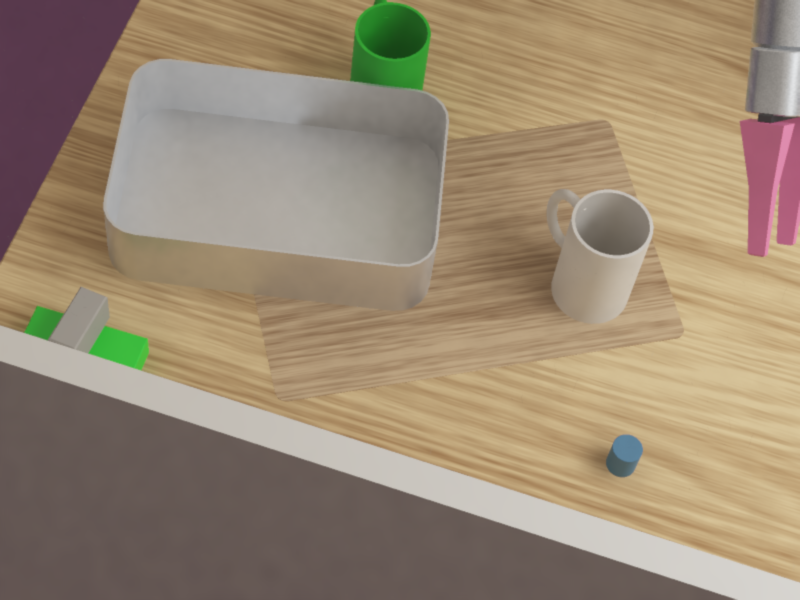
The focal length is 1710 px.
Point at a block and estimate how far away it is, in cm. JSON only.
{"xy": [82, 321], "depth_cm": 147.4}
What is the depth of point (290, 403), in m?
1.52
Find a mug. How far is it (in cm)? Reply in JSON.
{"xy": [589, 271], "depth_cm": 152.1}
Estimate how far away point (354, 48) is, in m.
1.62
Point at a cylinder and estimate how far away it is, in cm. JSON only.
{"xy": [624, 455], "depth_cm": 148.7}
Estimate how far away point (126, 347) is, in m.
1.51
